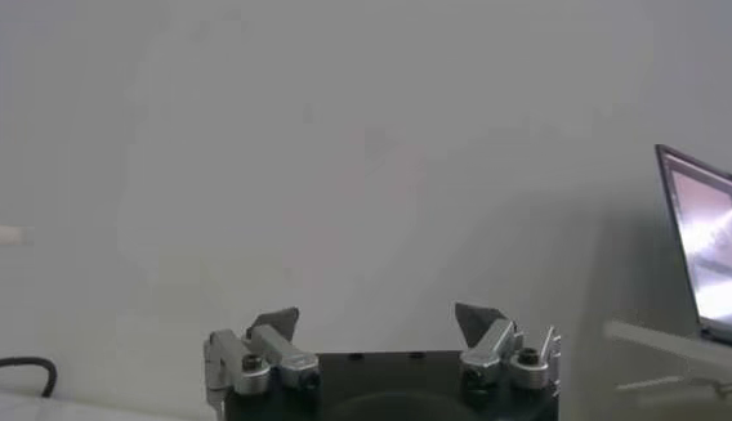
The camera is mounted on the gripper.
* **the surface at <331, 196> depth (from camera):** 20 inches
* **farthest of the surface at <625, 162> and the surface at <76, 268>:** the surface at <625, 162>
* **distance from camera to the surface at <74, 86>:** 18 inches
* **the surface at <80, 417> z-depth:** 16 inches
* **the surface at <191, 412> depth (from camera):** 18 inches
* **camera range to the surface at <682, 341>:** 16 inches
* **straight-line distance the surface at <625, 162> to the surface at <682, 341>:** 12 inches
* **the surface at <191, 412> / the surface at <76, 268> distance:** 8 inches
